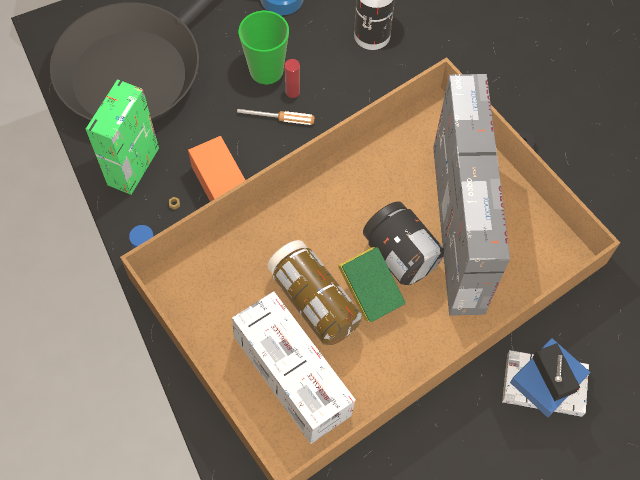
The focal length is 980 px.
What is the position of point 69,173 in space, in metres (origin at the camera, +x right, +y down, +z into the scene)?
(-0.586, -0.155, 2.283)

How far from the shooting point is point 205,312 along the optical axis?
1.438 metres

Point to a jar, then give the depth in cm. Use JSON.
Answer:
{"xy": [403, 243], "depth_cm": 140.1}

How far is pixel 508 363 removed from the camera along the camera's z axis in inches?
54.74

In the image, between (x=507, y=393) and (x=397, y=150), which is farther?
(x=397, y=150)

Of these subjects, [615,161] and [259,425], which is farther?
[615,161]

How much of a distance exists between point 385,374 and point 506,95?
0.525 meters

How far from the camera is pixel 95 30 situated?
5.370ft

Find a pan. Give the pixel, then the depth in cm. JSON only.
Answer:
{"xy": [126, 55], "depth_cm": 163.3}

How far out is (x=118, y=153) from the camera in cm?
141.6

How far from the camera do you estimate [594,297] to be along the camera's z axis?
145.7 centimetres

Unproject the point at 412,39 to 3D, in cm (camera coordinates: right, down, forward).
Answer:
(15.7, -34.0, 165.7)

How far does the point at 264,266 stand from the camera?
147.1 centimetres

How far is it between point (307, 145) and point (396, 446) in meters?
0.464

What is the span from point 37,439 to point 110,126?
89.9 centimetres

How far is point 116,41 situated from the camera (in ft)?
5.398

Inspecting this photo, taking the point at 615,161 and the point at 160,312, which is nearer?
the point at 160,312

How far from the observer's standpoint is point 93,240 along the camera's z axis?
7.249ft

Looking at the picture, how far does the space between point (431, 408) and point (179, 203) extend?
0.495 meters
